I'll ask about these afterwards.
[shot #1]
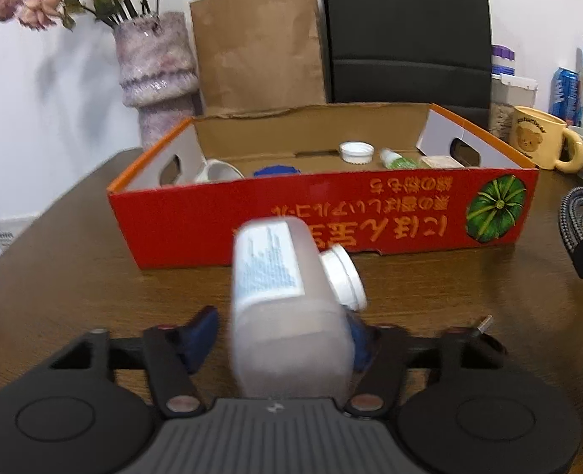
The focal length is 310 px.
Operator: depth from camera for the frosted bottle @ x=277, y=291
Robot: Approximately 11.0 centimetres.
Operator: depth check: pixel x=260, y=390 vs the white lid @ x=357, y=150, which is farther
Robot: Looks like the white lid @ x=357, y=150.
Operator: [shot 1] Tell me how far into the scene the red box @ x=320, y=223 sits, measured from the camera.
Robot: About 20.8 centimetres from the camera.
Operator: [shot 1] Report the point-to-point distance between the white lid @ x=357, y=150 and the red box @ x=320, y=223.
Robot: That's roughly 19.8 centimetres.
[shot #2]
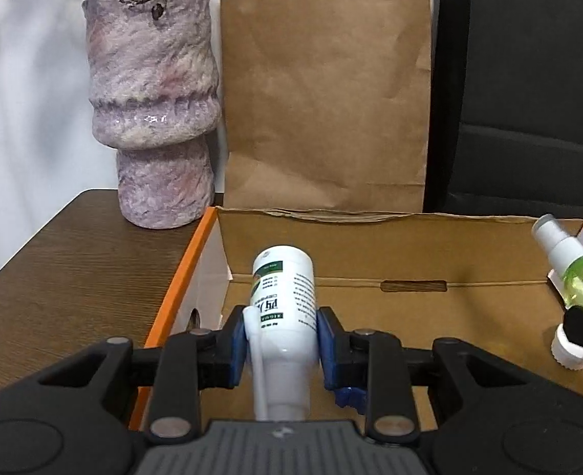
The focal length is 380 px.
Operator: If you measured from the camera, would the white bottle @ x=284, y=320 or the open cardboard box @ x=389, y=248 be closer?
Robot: I'd say the white bottle.
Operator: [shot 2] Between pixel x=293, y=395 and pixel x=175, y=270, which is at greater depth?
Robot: Pixel x=175, y=270 is the more distant one.
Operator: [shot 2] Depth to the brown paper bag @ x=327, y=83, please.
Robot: Around 32.9 centimetres.
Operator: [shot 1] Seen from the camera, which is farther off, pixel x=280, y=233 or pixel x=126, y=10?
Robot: Pixel x=126, y=10 is farther.
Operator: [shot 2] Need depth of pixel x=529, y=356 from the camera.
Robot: Its depth is about 23.8 centimetres.
